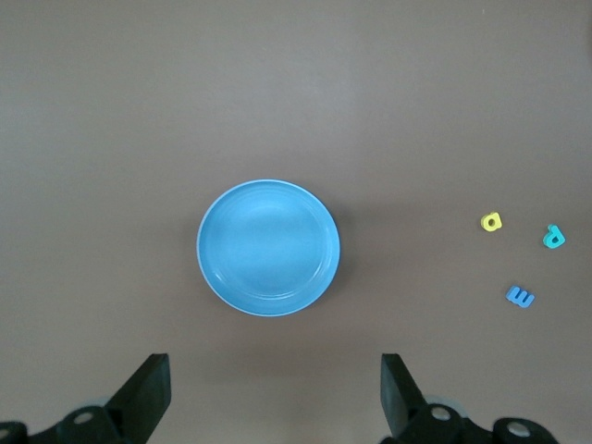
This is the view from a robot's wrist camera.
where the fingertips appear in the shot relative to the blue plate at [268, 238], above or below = below
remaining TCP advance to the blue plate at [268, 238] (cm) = 34.7
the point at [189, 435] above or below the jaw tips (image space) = below
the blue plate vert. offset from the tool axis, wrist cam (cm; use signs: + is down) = -1.5
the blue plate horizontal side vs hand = left
